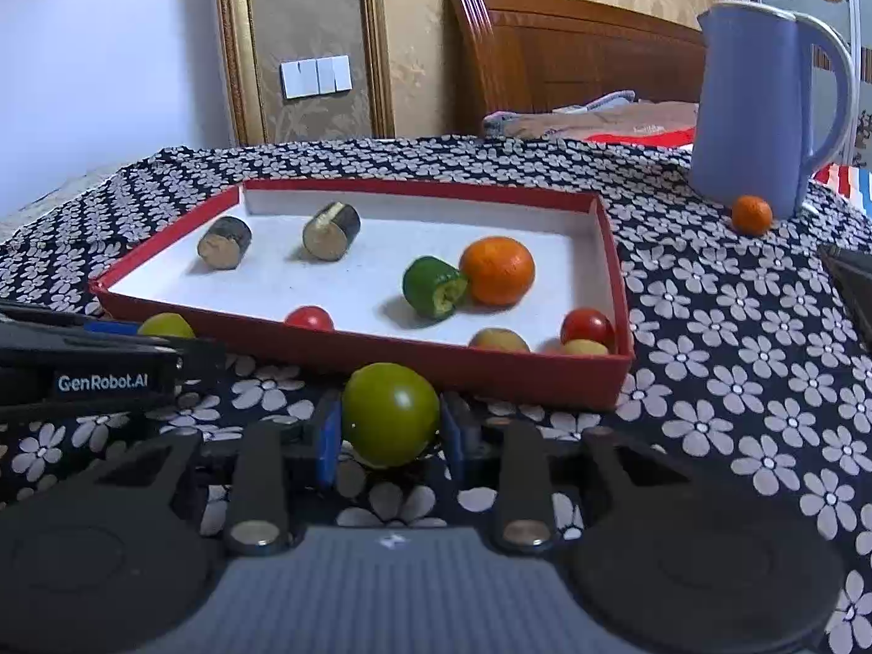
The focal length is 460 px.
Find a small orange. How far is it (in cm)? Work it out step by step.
Position in the image: (499, 267)
Opposite edges: (485, 237), (513, 303)
Span in pixels = √((513 - 485)² + (303 - 237)²) = 72 px
Physical span ≈ 4.2 cm
Distance = focal length × physical span / span in pixels = 460 × 4.2 / 72 = 26.8 cm
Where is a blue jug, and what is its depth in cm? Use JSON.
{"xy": [754, 113], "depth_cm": 35.0}
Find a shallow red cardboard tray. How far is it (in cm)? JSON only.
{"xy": [168, 287], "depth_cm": 32.6}
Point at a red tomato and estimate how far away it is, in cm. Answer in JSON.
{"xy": [585, 323], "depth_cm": 21.5}
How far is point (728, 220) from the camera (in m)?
0.368
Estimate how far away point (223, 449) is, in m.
0.088
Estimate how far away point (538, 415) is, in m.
0.196
